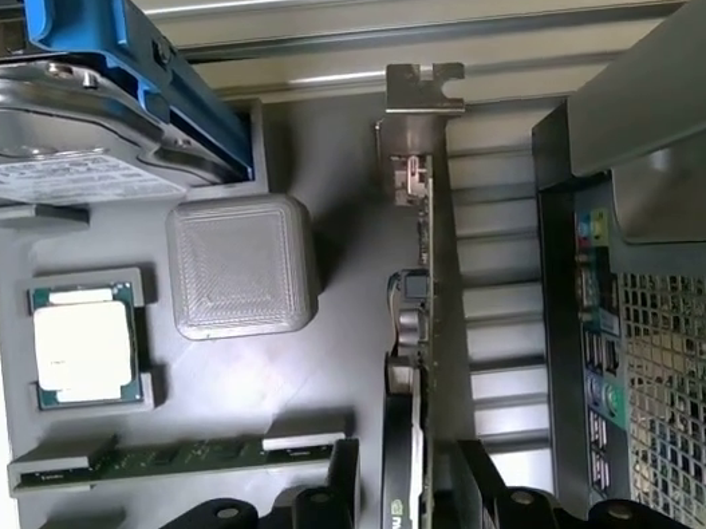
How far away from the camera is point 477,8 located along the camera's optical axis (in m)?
0.252

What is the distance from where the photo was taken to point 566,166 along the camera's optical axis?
0.205 metres

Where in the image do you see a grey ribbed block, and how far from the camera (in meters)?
(241, 264), 0.110 meters

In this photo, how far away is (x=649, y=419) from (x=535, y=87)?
6.19 inches

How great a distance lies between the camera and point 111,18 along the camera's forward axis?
0.103 metres

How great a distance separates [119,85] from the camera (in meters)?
0.117

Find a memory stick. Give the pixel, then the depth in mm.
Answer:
(144, 461), 237 mm

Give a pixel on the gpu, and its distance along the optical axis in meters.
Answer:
[409, 334], 0.164 meters

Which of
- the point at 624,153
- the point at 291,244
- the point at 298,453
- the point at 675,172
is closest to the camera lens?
the point at 291,244

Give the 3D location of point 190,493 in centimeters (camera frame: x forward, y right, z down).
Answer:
(25.0, -7.6, 10.8)

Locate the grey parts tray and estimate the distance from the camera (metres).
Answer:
(344,200), 0.249 metres

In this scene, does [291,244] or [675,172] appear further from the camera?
[675,172]

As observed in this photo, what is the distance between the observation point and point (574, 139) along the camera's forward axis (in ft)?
0.640

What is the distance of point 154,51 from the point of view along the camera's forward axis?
128 mm

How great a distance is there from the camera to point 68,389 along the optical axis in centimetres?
24.2

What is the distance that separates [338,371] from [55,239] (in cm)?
14.9

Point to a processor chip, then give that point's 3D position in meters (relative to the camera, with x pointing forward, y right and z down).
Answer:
(83, 351), at (0.240, -0.121, 0.039)

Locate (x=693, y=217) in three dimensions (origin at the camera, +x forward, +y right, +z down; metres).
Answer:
(0.152, 0.101, -0.014)

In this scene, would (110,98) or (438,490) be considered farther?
(438,490)

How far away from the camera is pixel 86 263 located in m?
0.254

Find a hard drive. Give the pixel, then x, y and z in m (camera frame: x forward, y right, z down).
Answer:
[63,131], at (0.128, -0.070, -0.032)

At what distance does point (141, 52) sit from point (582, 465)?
23.4cm

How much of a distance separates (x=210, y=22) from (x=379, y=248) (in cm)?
13.9
